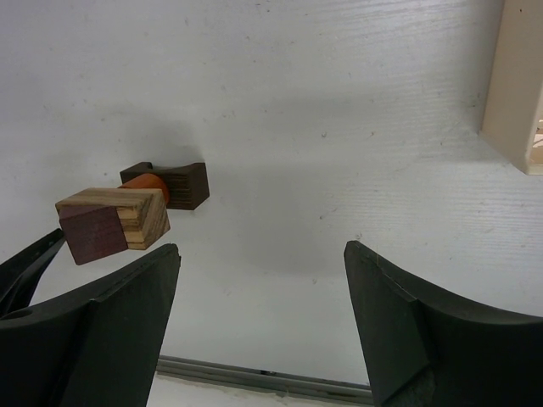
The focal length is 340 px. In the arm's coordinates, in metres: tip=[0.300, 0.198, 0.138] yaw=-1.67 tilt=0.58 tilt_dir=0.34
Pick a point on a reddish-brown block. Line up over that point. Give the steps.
Reddish-brown block: pixel (93, 229)
Spot straight below the gripper: (306, 180)
Gap right in the picture ≈ -0.103 m
Gap up in the picture ≈ -0.006 m
Picture right, in the arm's axes = (cos(yaw), sin(yaw)) = (cos(-1.67), sin(-1.67)) = (-0.099, -0.995)
Picture up, in the arm's axes = (-sin(yaw), cos(yaw)) = (0.995, -0.099)
Move = gap right × picture right + gap up × picture up = -0.103 × (-0.099, -0.995) + (-0.006) × (0.995, -0.099) = (0.004, 0.103) m
Goal = tip + move = (0.300, 0.198) + (0.004, 0.103) = (0.304, 0.301) m
Distance to move = √(0.004² + 0.103²) = 0.103 m
Lined up already (within 0.02 m)? 0.103 ≥ 0.02, so no
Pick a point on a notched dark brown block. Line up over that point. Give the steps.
Notched dark brown block: pixel (185, 181)
Spot straight below the gripper: (306, 180)
Gap right in the picture ≈ -0.084 m
Gap up in the picture ≈ 0.003 m
Picture right, in the arm's axes = (cos(yaw), sin(yaw)) = (cos(-1.67), sin(-1.67)) = (-0.099, -0.995)
Picture up, in the arm's axes = (-sin(yaw), cos(yaw)) = (0.995, -0.099)
Move = gap right × picture right + gap up × picture up = -0.084 × (-0.099, -0.995) + 0.003 × (0.995, -0.099) = (0.011, 0.083) m
Goal = tip + move = (0.300, 0.198) + (0.011, 0.083) = (0.311, 0.281) m
Distance to move = √(0.011² + 0.083²) = 0.084 m
Lined up already (within 0.02 m)? 0.084 ≥ 0.02, so no
